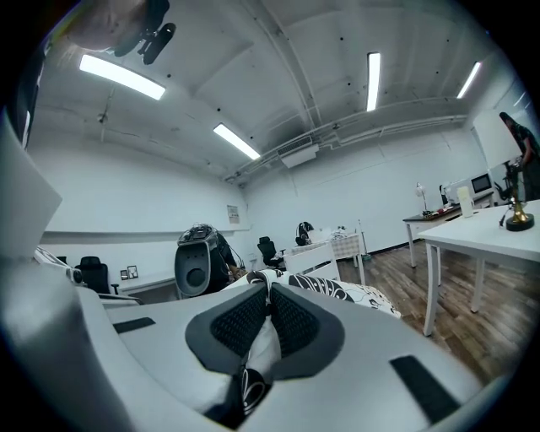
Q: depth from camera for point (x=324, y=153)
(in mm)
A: 3289 millimeters
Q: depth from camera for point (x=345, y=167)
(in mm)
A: 3024 millimeters
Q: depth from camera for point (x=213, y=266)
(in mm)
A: 1112 millimeters
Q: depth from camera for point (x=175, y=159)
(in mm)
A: 2337 millimeters
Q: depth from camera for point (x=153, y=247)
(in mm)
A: 1739 millimeters
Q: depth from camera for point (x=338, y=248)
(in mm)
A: 1655 millimeters
